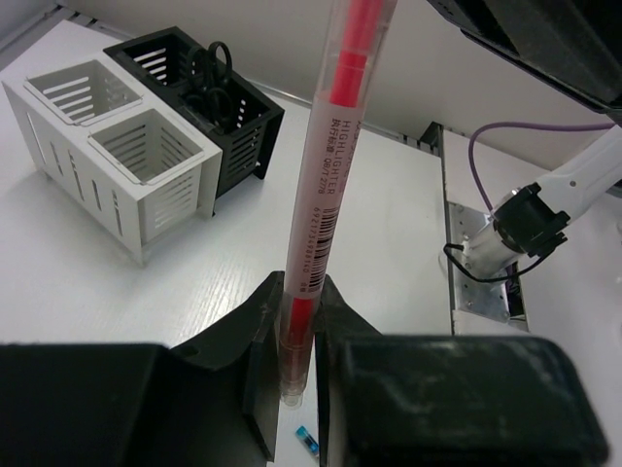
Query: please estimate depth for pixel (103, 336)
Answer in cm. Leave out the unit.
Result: 38.2
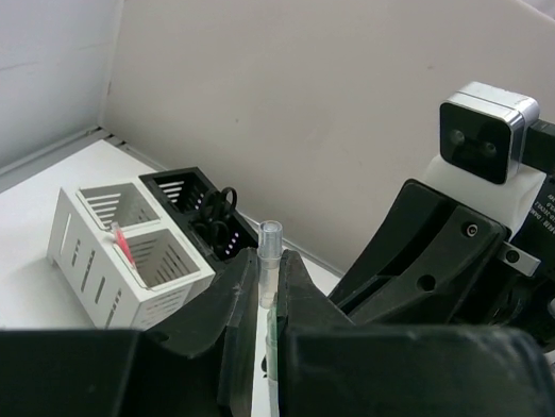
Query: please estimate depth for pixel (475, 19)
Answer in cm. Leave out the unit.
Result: 62.2
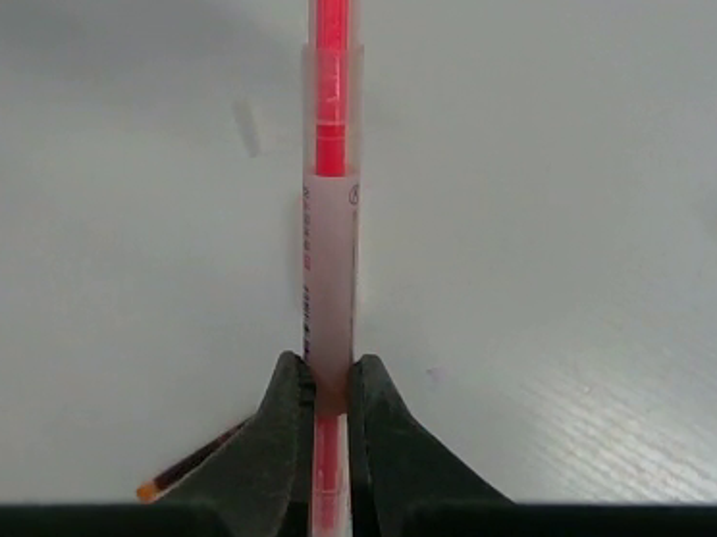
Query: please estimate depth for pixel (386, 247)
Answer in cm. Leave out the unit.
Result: 40.9
